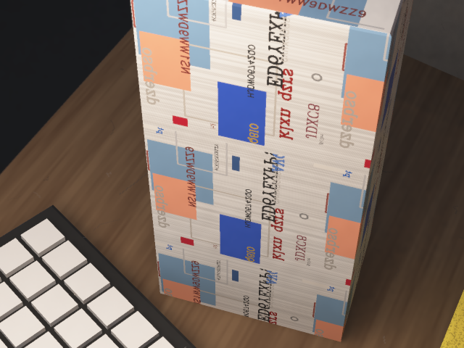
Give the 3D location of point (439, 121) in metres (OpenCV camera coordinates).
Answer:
(0.123, -0.031, 0.545)

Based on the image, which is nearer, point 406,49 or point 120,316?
point 120,316

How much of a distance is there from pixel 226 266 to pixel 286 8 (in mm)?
154

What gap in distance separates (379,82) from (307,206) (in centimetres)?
7.8

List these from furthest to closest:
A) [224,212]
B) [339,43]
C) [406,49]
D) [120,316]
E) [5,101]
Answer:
[5,101] → [406,49] → [120,316] → [224,212] → [339,43]

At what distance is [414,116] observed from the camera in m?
0.548

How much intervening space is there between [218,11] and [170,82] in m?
0.043

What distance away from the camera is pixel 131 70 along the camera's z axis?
0.575 m

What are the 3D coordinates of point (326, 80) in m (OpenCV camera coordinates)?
(0.034, -0.033, 0.325)

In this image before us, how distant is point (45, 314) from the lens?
17.11 inches

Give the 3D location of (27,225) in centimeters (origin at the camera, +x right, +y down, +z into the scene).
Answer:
(-10.6, 2.6, 47.5)

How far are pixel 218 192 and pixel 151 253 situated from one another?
0.103 m

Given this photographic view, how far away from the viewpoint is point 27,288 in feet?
1.459

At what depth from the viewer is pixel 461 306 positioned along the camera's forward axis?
0.416 meters

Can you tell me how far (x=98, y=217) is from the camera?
49.6 centimetres

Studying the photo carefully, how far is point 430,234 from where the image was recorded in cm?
48.8

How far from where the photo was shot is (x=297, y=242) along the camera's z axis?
39.7 centimetres

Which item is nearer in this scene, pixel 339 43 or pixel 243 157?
pixel 339 43

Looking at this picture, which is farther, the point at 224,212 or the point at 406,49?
the point at 406,49

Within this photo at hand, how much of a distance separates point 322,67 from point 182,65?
54 mm

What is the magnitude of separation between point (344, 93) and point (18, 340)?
200 mm

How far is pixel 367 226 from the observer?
0.441m

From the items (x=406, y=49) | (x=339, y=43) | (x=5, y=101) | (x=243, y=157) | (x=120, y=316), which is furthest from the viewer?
(x=5, y=101)
